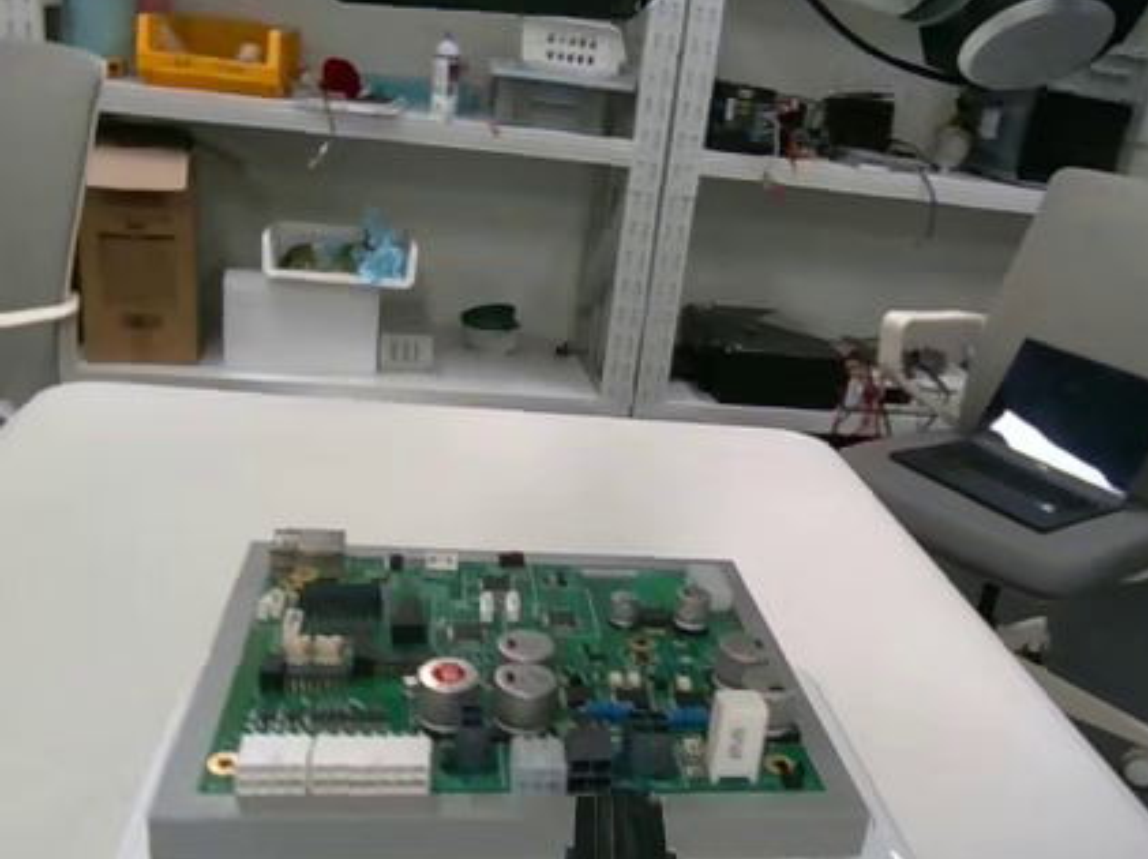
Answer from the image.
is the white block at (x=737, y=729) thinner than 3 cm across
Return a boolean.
True
